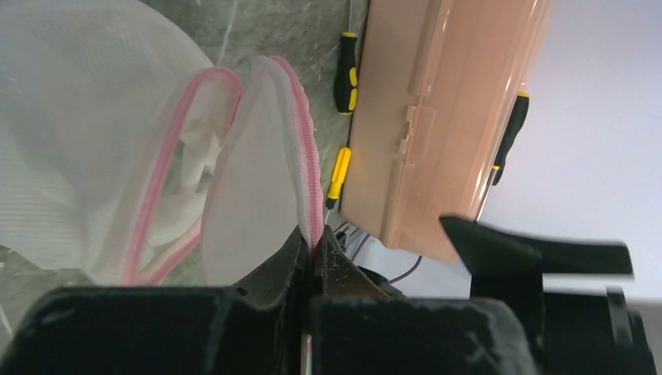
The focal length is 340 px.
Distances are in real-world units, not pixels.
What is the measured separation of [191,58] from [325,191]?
0.320 m

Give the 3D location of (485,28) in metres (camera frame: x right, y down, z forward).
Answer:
(0.180, -0.186, 0.385)

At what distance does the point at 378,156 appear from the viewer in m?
0.503

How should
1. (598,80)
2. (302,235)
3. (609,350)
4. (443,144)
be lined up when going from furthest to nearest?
(598,80), (443,144), (609,350), (302,235)

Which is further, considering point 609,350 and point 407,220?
point 407,220

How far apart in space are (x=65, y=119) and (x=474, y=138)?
418 mm

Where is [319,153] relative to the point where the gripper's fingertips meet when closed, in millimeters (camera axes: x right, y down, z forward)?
(-9, -69, 331)

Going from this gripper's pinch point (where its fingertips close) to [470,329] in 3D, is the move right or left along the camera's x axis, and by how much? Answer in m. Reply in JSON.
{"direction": "right", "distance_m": 0.019}

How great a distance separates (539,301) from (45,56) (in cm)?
34.0

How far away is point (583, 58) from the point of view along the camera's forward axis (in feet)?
1.708

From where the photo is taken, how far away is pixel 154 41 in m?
0.223

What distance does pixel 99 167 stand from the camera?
0.700ft

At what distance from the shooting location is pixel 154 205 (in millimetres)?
226

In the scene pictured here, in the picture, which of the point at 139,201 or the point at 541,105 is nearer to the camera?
the point at 139,201

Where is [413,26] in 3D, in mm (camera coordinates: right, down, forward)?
(104, -203, 419)

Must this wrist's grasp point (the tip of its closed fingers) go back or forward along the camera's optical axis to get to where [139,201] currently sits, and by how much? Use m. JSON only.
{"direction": "forward", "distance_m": 0.072}

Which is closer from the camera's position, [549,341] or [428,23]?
[549,341]

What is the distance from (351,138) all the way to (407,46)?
16.1 centimetres

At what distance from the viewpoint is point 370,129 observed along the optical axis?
0.501 meters

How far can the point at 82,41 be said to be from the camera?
0.631ft

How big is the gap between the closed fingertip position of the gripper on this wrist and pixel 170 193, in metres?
0.154

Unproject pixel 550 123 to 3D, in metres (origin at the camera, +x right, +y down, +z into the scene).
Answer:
(0.378, -0.113, 0.571)

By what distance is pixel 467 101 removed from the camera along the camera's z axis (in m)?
0.421

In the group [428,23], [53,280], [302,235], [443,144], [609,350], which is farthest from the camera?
[443,144]

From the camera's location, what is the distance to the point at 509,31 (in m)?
0.375

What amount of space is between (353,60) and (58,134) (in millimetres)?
333

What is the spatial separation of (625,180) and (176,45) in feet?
2.209
